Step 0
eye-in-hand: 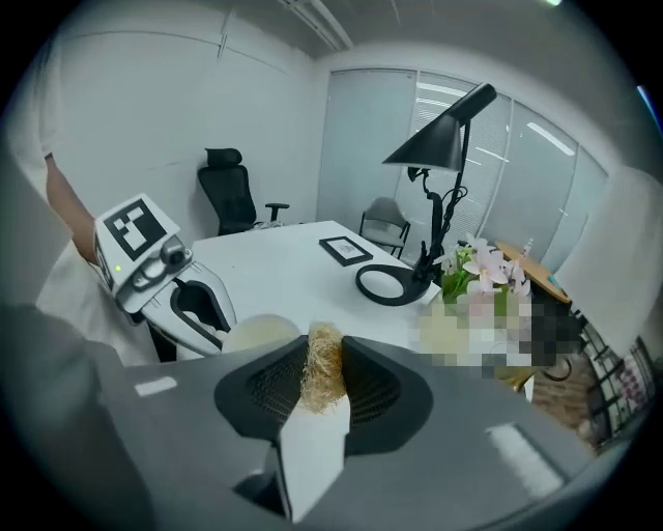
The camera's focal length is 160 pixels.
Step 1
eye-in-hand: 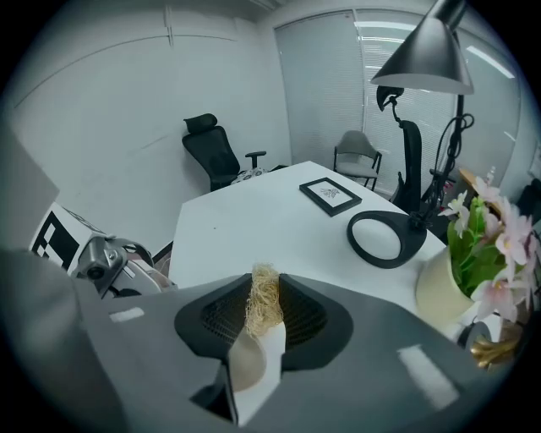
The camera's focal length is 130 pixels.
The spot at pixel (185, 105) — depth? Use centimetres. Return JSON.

{"result_cm": 90}

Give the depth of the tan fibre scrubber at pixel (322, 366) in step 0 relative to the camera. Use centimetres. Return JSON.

{"result_cm": 10}

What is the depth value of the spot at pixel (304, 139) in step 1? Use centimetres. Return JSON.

{"result_cm": 171}

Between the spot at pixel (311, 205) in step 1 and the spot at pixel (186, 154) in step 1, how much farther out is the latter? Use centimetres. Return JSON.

{"result_cm": 77}

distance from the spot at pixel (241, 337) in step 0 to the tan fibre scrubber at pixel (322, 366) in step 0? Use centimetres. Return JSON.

{"result_cm": 9}

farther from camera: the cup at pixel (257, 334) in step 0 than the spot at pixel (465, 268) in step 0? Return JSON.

{"result": false}

